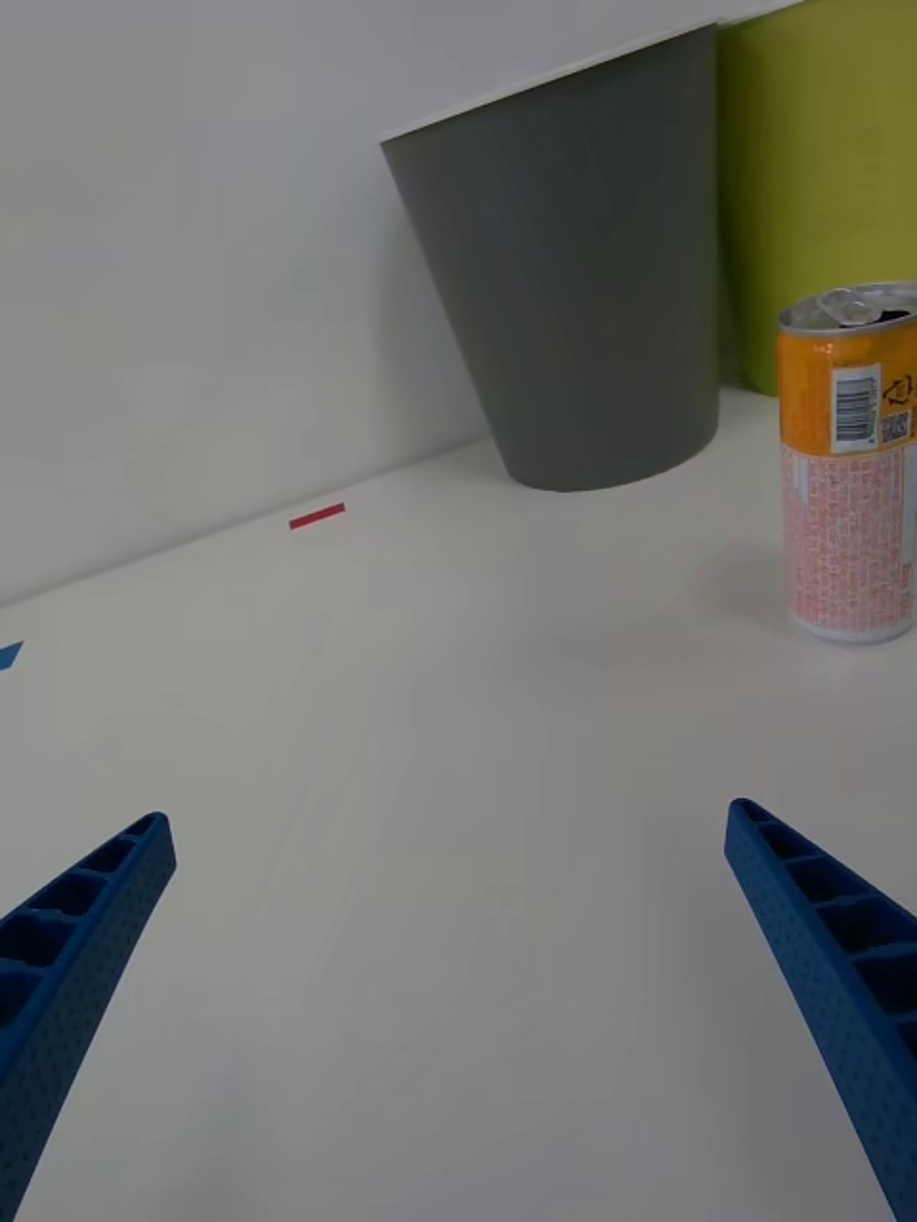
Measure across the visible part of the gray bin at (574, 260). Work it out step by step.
Real span: about 22.8 cm
Opposite edges: (546, 84), (680, 460)
Span in the image = sqrt((680 - 546)^2 + (460 - 84)^2) = 399 px
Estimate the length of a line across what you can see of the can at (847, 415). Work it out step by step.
Real span: about 13.5 cm
Opposite edges: (847, 289), (847, 640)
Span in the image = 640 - 289 = 351 px
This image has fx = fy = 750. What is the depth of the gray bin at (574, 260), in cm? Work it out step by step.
Depth = focal length * real span / span in the image = 750 * 22.8 / 399 = 42.9 cm
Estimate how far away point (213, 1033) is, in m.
0.238
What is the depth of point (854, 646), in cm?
30.7
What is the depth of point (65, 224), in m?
0.499
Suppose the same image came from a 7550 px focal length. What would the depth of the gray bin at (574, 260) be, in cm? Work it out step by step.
Depth = focal length * real span / span in the image = 7550 * 22.8 / 399 = 431.4 cm
